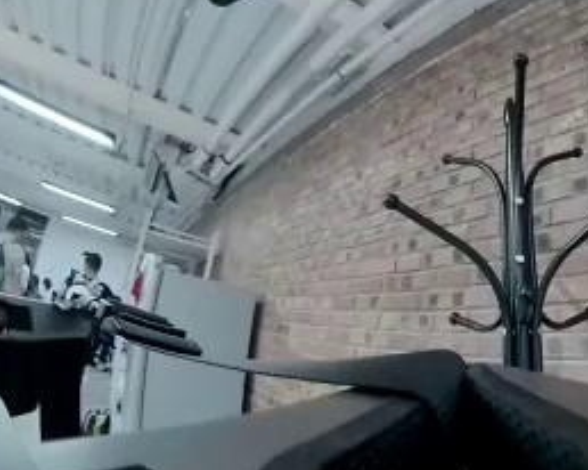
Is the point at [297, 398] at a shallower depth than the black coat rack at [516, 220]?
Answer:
no
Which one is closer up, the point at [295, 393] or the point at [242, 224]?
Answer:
the point at [295, 393]
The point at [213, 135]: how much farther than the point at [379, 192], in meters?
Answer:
1.4 meters
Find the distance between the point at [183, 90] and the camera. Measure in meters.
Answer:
2.9 meters
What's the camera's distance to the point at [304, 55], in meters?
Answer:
1.7 meters
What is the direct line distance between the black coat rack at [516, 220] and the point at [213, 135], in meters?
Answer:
2.5 meters
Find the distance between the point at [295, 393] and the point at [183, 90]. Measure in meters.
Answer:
2.5 meters
